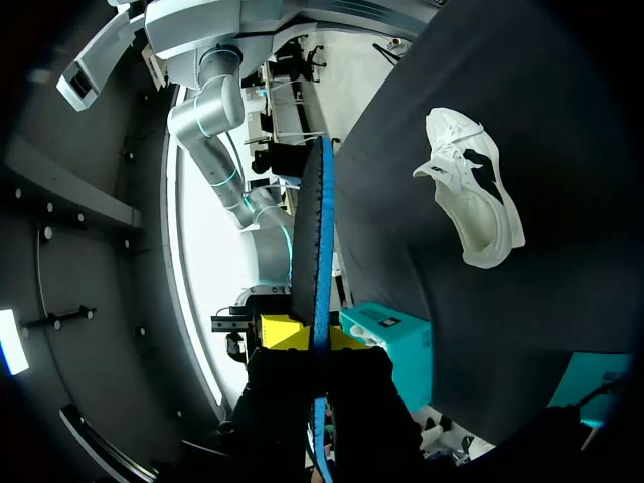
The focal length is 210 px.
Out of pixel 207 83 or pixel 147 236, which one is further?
pixel 147 236

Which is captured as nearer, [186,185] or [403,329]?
[403,329]

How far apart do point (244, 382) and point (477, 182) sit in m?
3.898

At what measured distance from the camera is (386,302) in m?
0.708

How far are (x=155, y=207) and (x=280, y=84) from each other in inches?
121.97

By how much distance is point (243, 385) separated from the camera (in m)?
2.888

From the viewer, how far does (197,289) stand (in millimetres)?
2882

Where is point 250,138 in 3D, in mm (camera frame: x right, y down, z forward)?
(-1193, -1835, 3134)

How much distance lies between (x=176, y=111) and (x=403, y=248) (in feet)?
2.212

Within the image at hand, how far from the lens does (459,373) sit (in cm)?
37.4

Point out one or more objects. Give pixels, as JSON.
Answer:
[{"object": "insole", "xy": [314, 232]}]

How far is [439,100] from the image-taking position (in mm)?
304

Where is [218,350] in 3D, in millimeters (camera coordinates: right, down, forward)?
(-1645, 1687, 2866)

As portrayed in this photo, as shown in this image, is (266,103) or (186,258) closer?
(186,258)

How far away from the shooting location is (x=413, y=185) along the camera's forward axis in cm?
47.0

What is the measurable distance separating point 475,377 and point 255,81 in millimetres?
4890

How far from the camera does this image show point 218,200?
3065 millimetres

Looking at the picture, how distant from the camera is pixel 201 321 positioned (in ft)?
9.347
